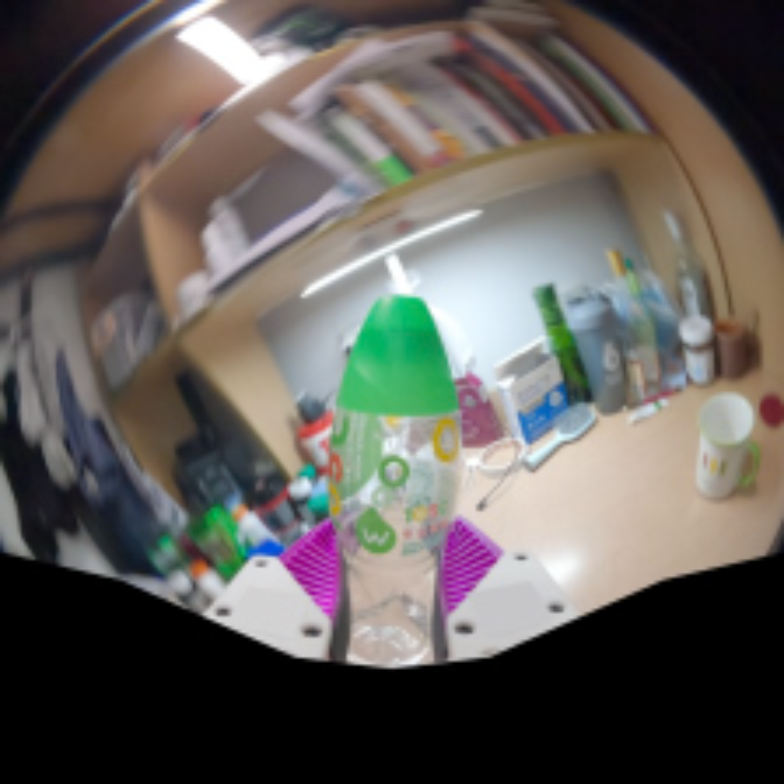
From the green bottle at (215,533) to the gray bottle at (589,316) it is 69.4 centimetres.
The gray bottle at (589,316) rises 20.9 centimetres from the table.
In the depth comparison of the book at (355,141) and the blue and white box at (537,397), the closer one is the book.
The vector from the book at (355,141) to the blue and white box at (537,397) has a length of 53.0 centimetres.
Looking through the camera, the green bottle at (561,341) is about 51.5 centimetres away.
